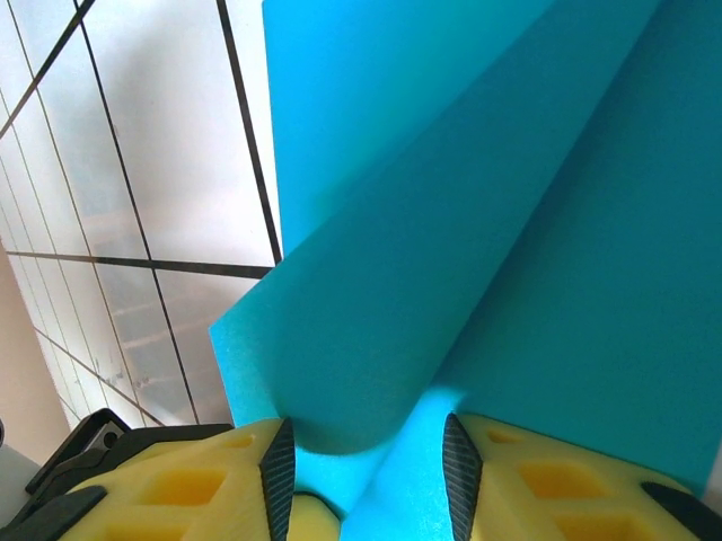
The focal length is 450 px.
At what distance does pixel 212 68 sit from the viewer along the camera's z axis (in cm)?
11.8

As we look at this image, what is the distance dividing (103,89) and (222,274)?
9.7 cm

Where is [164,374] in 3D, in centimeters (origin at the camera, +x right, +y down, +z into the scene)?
(-10.1, 5.1, 22.8)

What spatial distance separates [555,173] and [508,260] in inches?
0.63

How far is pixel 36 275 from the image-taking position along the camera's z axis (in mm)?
438

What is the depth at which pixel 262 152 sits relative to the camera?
0.113 metres

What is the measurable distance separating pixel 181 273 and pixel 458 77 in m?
0.138

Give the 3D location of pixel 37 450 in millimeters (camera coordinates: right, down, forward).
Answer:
(-452, 245, 617)

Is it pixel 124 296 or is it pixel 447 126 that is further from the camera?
pixel 124 296

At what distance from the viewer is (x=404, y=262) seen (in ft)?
0.254

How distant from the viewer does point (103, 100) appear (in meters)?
0.179

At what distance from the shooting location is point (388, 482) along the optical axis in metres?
0.116

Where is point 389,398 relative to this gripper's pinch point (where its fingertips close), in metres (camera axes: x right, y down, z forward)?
(0.004, -0.009, -0.001)

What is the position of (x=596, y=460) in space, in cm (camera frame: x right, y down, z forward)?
(3.7, 2.9, 6.9)

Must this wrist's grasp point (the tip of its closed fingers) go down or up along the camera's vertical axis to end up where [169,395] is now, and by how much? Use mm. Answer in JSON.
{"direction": "down", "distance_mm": 28}

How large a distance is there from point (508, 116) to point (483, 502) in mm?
59

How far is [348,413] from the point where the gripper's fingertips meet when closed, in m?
0.007

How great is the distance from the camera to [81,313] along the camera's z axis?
0.331 meters

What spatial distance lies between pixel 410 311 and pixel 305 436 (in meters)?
0.040

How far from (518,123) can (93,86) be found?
0.187 metres

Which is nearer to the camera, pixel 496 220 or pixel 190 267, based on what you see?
pixel 496 220

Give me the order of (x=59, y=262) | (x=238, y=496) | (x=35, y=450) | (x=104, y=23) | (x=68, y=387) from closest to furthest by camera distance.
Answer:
(x=238, y=496)
(x=104, y=23)
(x=59, y=262)
(x=68, y=387)
(x=35, y=450)

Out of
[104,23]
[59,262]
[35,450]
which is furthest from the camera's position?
[35,450]

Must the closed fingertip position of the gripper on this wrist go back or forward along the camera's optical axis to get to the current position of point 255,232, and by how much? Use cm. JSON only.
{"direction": "forward", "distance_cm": 3.3}

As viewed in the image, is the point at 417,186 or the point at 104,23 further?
the point at 104,23

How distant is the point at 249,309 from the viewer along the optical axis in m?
0.089

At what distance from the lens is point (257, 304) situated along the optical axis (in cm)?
8.8
